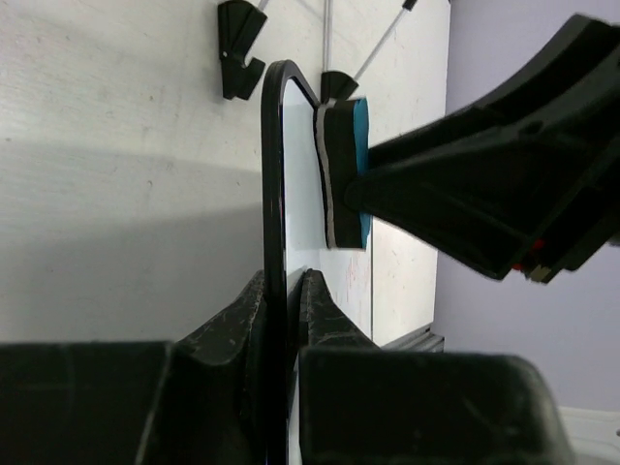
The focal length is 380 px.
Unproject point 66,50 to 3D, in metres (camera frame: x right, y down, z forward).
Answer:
(-0.130, -0.102, 0.207)

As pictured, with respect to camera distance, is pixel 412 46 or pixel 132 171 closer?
pixel 132 171

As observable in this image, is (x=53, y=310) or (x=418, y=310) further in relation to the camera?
(x=418, y=310)

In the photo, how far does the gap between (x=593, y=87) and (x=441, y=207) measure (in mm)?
67

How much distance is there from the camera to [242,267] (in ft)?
1.07

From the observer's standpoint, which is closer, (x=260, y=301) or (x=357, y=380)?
(x=357, y=380)

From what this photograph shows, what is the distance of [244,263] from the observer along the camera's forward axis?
12.98 inches

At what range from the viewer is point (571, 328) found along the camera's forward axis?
0.70m

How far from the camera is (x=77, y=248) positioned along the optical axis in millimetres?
218

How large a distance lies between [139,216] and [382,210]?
0.526ft

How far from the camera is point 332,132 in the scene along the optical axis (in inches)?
6.50

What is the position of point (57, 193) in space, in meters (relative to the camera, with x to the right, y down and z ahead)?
(-0.135, -0.024, 0.207)

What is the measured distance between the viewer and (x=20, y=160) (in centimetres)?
19.2

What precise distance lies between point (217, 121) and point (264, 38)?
9.9 centimetres

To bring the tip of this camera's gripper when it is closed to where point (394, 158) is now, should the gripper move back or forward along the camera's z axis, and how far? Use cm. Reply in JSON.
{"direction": "forward", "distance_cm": 4.2}

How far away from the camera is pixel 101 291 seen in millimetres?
230

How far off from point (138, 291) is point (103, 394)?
0.24 meters

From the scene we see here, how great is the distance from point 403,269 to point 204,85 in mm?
458

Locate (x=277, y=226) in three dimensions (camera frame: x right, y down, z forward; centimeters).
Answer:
(-0.7, -0.3, 11.3)

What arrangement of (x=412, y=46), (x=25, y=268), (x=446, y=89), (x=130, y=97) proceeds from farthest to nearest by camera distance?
1. (x=446, y=89)
2. (x=412, y=46)
3. (x=130, y=97)
4. (x=25, y=268)

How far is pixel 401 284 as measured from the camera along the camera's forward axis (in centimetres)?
63.3

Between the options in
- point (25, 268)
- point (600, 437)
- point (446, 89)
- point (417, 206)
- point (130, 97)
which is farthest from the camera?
point (446, 89)

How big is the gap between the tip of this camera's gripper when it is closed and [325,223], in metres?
0.05

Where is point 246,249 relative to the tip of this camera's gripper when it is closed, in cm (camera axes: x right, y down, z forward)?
(-4.3, -0.5, 18.2)

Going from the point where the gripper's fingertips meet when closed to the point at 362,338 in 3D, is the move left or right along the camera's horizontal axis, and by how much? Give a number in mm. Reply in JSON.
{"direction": "right", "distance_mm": 18}

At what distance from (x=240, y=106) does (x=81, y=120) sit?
5.17 inches

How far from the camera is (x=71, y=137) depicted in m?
0.21
